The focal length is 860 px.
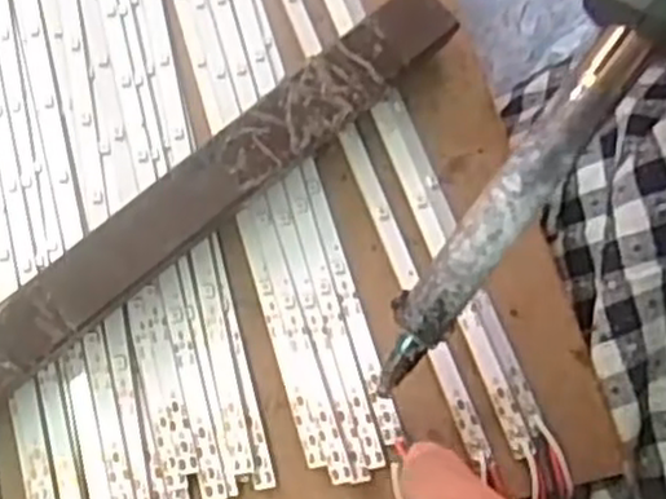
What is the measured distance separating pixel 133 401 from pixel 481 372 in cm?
9.9

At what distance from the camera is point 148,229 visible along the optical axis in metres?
0.234

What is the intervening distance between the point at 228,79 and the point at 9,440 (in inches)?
5.06

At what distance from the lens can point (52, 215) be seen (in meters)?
0.247

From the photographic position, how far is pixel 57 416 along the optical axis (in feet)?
0.760

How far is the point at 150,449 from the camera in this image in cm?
23.6

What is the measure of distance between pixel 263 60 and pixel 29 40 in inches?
2.95

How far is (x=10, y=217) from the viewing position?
245 mm

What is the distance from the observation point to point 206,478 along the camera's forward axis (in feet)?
0.772

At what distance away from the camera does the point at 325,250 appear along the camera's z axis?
262 millimetres

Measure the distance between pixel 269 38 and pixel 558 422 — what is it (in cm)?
14.2

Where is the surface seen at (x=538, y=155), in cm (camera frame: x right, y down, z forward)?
(4.5, -2.1, 21.2)

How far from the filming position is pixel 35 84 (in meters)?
0.256

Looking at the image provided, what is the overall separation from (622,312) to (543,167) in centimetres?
7.6

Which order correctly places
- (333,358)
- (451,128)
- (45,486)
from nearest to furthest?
(45,486) → (333,358) → (451,128)

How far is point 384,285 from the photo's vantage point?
0.861 ft

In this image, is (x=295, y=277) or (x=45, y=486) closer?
(x=45, y=486)

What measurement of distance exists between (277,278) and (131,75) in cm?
7.9

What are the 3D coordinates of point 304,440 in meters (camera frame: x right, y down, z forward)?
(-0.009, 0.053, 0.243)

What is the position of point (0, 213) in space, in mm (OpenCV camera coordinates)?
(-99, -11, 244)

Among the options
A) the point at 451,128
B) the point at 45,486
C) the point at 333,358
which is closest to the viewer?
the point at 45,486

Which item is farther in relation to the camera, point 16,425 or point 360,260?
point 360,260
